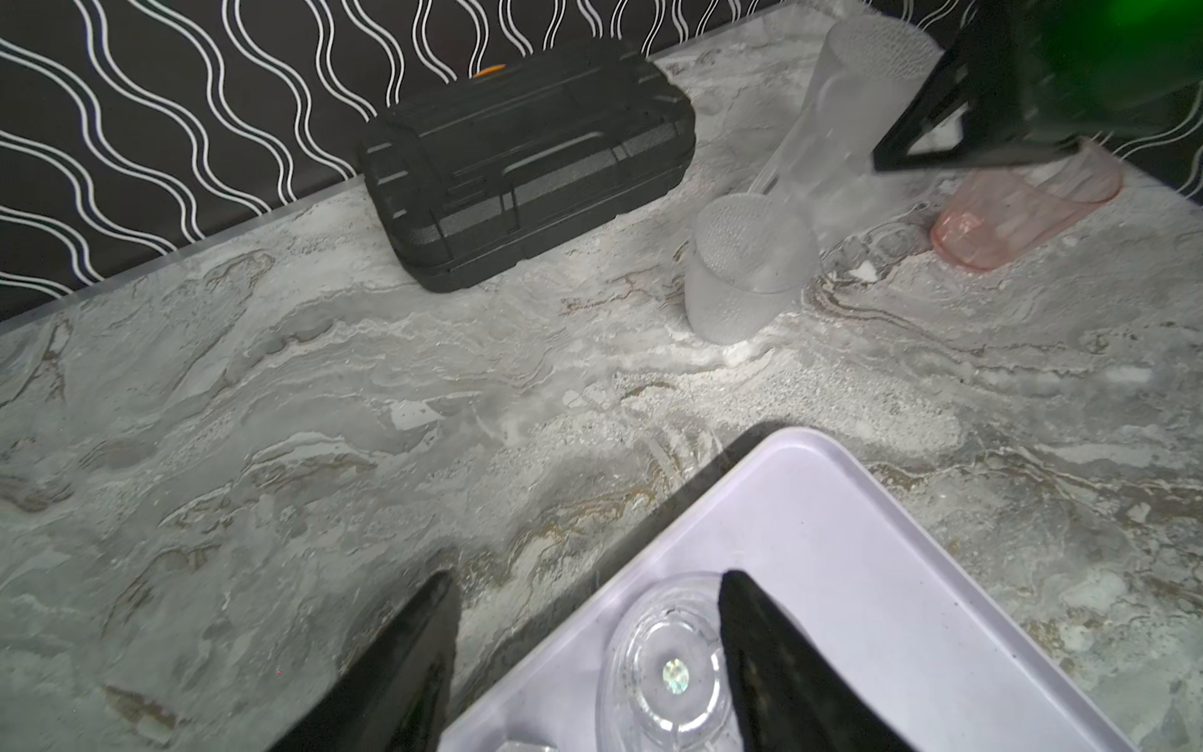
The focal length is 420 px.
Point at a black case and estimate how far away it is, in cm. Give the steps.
Location: (503, 163)
Edges: (381, 220), (670, 84)
Size in the image = sqrt((670 - 381)^2 + (220 - 84)^2) = 319 px
Real size ≈ 23.5 cm
Distance from the camera = focal length * real size / size in the image = 420 * 23.5 / 319 = 30.9 cm
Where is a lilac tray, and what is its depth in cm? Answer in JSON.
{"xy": [799, 521], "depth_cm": 25.0}
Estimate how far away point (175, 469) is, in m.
0.269
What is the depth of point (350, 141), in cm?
39.5
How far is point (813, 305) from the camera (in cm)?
31.8
